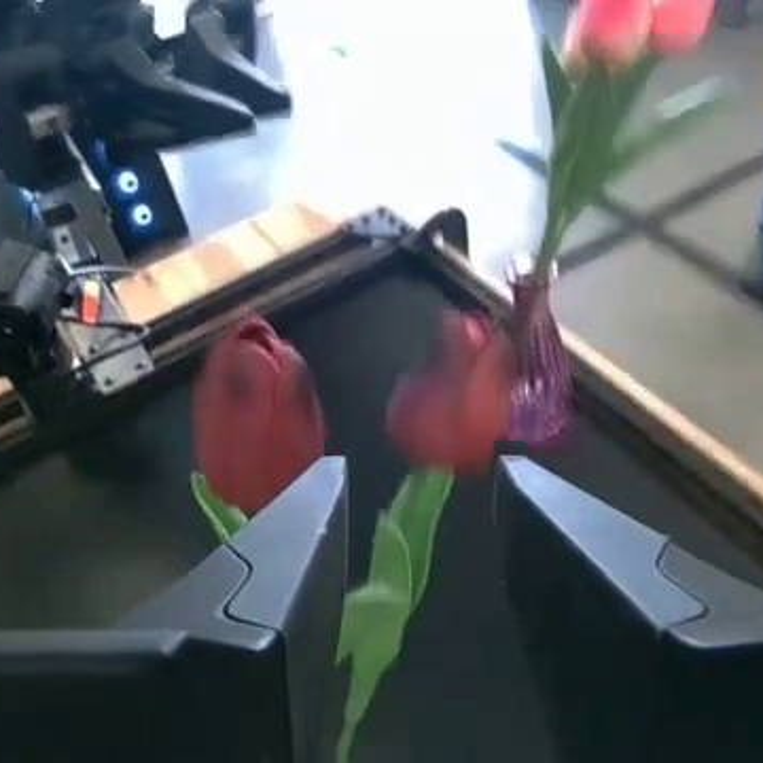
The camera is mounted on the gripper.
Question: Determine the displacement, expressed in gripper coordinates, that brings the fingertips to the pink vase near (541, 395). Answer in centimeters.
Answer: Shift 11.6cm right, 13.8cm down and 38.0cm forward.

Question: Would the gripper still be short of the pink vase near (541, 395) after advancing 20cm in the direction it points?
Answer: Yes

